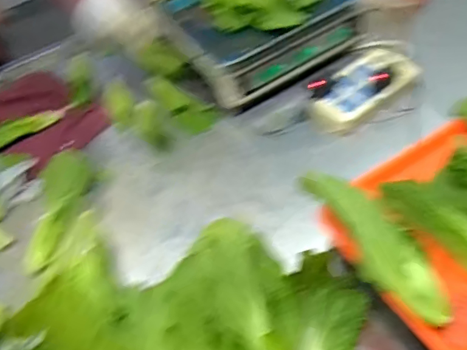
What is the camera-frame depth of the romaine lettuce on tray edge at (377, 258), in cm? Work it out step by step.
Edge pixels: (329, 174), (437, 326)
Physical span parallel to the image plane: about 19.3 cm
Apparent span = sqrt((437 - 329)^2 + (326 - 174)^2) = 186 px
Focal length: about 470 px
Distance from the camera = focal length * physical span / apparent span = 470 * 19.3 / 186 = 48.8 cm
